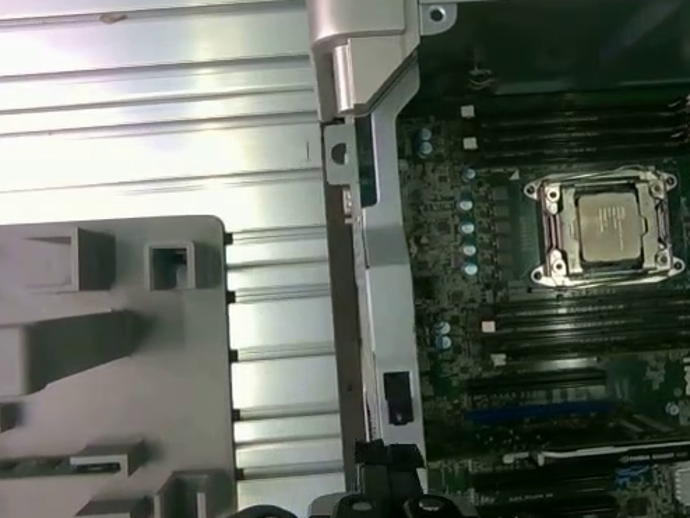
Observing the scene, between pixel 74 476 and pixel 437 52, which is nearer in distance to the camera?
pixel 437 52

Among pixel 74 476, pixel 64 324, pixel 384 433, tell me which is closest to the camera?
pixel 384 433

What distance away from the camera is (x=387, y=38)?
0.696 ft

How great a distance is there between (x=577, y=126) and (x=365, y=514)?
320 mm

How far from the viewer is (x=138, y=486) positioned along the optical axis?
1.190ft

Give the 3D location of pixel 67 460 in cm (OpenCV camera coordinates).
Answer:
(-17.8, 12.9, 35.4)

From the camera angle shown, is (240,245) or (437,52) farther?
(240,245)

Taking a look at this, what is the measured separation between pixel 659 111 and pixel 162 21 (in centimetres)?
34.1

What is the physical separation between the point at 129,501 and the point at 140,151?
0.759 ft

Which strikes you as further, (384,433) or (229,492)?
(229,492)

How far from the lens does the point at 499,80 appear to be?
1.105 feet

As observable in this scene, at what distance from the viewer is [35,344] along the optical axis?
0.768ft

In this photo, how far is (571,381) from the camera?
355 millimetres

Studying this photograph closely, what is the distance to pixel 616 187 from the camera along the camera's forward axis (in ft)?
1.171

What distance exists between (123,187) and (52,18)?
0.422ft

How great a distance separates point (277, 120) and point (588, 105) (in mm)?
207

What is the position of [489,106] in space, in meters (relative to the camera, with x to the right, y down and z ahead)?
(0.095, -0.100, 0.360)

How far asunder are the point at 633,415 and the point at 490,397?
3.30 inches

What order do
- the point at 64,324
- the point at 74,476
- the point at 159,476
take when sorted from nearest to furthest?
1. the point at 64,324
2. the point at 74,476
3. the point at 159,476

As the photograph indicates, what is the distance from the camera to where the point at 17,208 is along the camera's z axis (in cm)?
37.5

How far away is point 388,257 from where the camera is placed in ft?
0.687

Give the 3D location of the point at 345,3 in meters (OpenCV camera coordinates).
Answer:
(0.000, -0.098, 0.211)

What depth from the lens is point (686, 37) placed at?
279 millimetres
